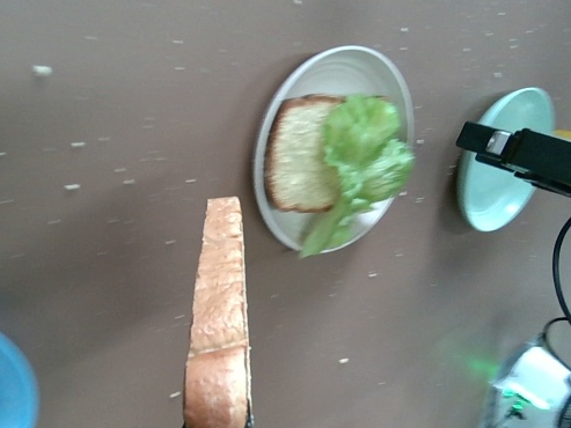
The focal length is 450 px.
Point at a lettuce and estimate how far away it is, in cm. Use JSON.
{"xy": [372, 161], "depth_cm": 44.5}
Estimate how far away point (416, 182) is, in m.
0.56
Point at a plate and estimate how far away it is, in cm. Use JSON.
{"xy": [345, 69], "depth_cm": 42.2}
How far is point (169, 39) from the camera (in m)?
0.33
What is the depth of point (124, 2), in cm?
30.3
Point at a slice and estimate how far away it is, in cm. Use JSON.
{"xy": [302, 184], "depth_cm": 42.1}
